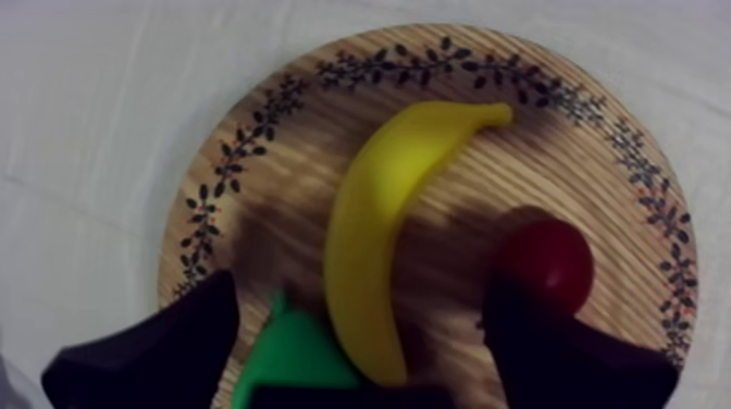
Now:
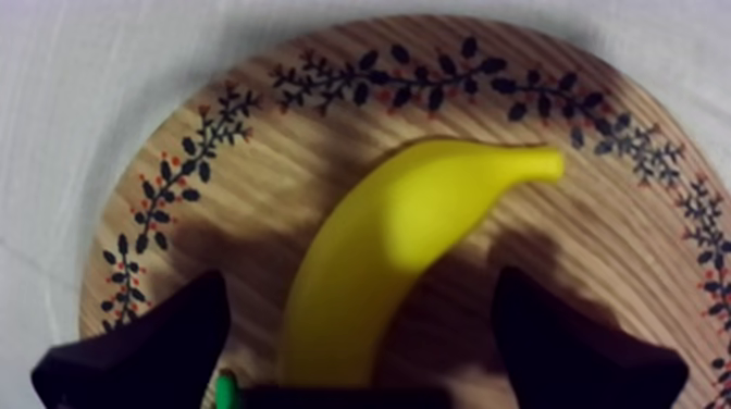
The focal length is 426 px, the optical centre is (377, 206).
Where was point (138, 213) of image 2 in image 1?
[217, 167]
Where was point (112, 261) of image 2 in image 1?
[193, 206]
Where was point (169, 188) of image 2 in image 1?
[242, 147]
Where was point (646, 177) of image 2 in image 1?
[577, 121]
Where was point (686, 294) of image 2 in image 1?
[624, 206]
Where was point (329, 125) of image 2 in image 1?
[356, 98]
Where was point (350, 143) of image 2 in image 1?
[371, 109]
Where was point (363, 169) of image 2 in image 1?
[378, 125]
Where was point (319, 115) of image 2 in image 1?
[349, 92]
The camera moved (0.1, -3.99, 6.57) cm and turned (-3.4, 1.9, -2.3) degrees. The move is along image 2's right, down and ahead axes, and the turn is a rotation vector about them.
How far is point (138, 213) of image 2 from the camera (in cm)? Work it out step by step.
In image 1: (217, 167)
Lens distortion: too large to triangulate
Depth ≈ 14.6 cm
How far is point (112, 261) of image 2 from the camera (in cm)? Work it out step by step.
In image 1: (193, 206)
Lens distortion: too large to triangulate
Depth ≈ 14.8 cm
